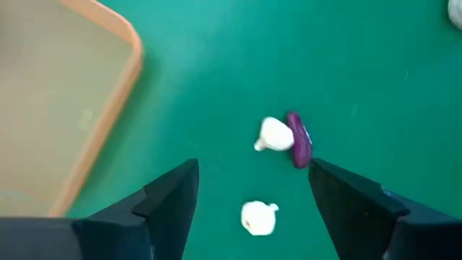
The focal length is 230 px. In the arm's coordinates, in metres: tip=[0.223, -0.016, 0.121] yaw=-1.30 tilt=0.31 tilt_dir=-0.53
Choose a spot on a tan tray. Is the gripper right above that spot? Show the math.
Tan tray: at (71, 43)
Where the gripper would land: (214, 135)
Error right in the image ≈ -0.120 m
Error up in the image ≈ 0.081 m
Image right, in the arm's axes = (cos(yaw), sin(yaw)) = (cos(-1.30), sin(-1.30)) = (0.267, -0.964)
Image up, in the arm's axes = (-sin(yaw), cos(yaw)) = (0.964, 0.267)
Move = error right · image right + error up · image up = -0.120 · (0.267, -0.964) + 0.081 · (0.964, 0.267) = (0.046, 0.137) m
Target = tip + move = (0.223, -0.016) + (0.046, 0.137) = (0.269, 0.121) m
Distance to move = √(0.046² + 0.137²) = 0.145 m
Lined up (within 0.02 m)? 0.145 ≥ 0.02, so no
